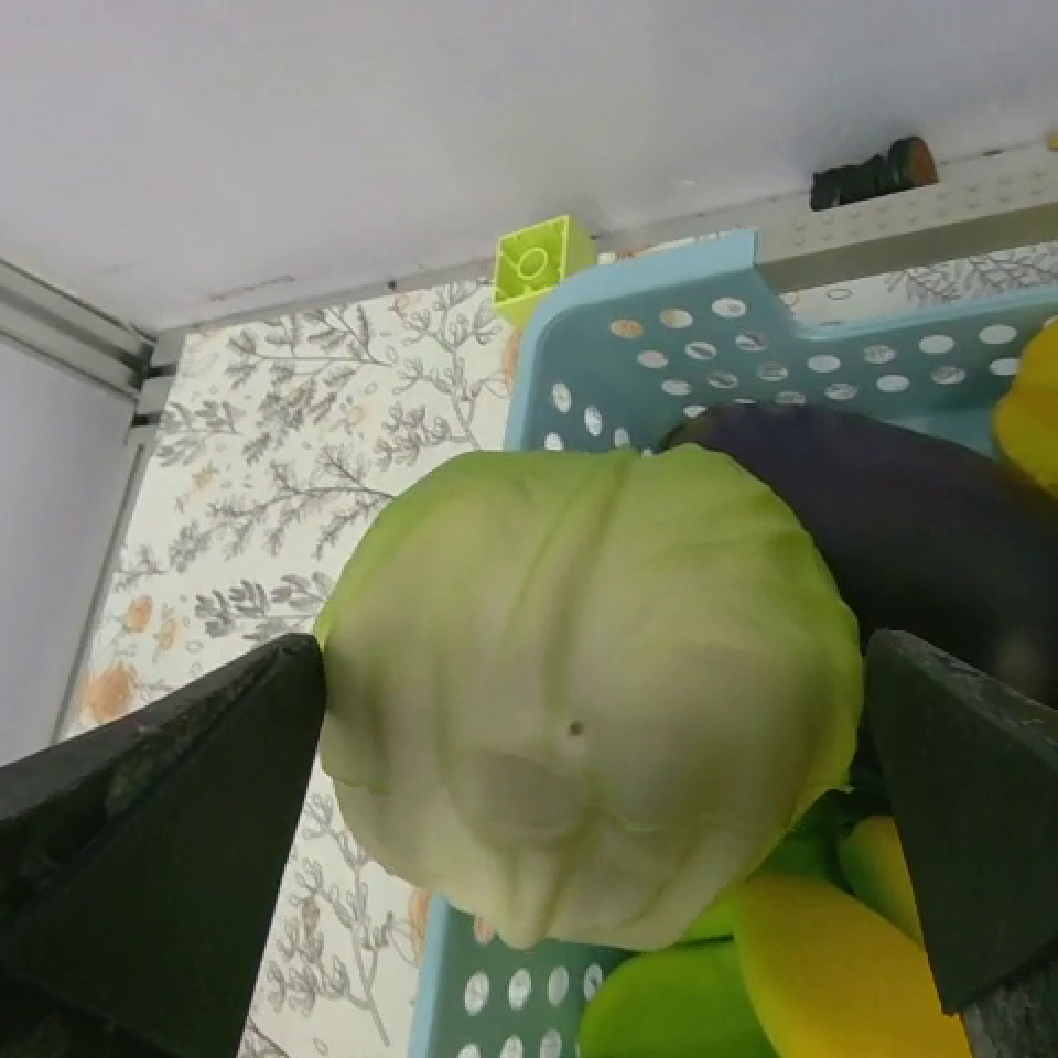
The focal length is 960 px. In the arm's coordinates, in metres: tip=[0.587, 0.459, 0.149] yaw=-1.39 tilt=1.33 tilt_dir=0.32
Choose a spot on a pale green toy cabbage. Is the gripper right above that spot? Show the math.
Pale green toy cabbage: pixel (587, 627)
Going straight down, the gripper lands at: (594, 656)
Offset right in the picture ≈ 0.011 m
Offset up in the picture ≈ -0.003 m
Picture right, in the arm's axes = (cos(yaw), sin(yaw)) = (cos(-1.39), sin(-1.39)) = (0.180, -0.984)
Picture up, in the arm's axes = (-sin(yaw), cos(yaw)) = (0.984, 0.180)
Move = offset right × picture right + offset up × picture up = 0.011 × (0.180, -0.984) + (-0.003) × (0.984, 0.180) = (-0.001, -0.011) m
Target = tip + move = (0.587, 0.459) + (-0.001, -0.011) = (0.586, 0.448) m
Distance to move = √((-0.001)² + (-0.011)²) = 0.011 m
Lined up (within 0.02 m)? 0.011 < 0.02, so yes
